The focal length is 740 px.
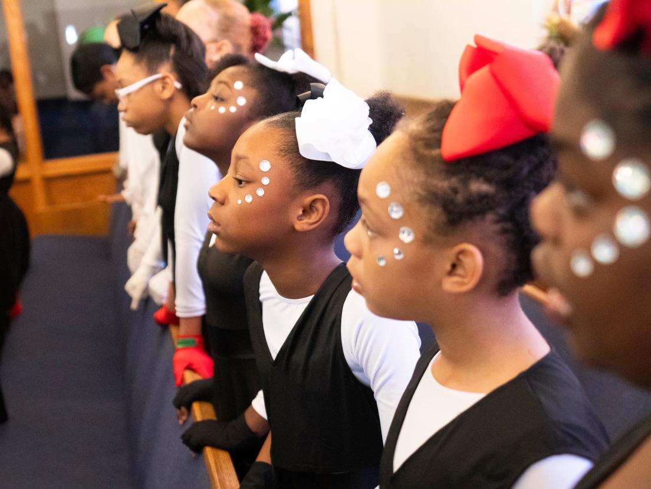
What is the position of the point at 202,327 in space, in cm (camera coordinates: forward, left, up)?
(202, 33, -22)

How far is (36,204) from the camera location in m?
5.29

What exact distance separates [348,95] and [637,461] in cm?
72

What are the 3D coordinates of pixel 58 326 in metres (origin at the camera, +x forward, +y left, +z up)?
(3.63, 1.31, -0.40)

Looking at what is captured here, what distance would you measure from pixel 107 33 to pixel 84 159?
2702 millimetres

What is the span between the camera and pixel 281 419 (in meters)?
1.23

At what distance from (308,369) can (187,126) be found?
69cm

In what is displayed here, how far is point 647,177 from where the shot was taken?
428 millimetres

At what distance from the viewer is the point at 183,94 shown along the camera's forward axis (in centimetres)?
204

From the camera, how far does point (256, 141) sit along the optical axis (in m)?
1.22

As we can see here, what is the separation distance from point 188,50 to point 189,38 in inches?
1.5

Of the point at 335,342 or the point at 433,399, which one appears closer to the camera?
the point at 433,399

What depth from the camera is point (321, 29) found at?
16.6ft

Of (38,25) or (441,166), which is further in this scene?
(38,25)

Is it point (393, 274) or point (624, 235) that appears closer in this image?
point (624, 235)

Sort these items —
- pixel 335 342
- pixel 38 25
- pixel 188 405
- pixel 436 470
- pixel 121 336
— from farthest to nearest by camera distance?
pixel 38 25 → pixel 121 336 → pixel 188 405 → pixel 335 342 → pixel 436 470

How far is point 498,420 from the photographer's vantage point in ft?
2.57

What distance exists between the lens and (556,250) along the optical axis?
0.49 meters

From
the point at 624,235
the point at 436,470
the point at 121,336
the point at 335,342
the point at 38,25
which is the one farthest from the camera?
the point at 38,25

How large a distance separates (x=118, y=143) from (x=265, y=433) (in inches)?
172

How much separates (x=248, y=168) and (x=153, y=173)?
175cm

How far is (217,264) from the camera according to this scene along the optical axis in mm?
1611

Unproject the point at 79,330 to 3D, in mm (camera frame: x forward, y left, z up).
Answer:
(3566, 1183, -412)
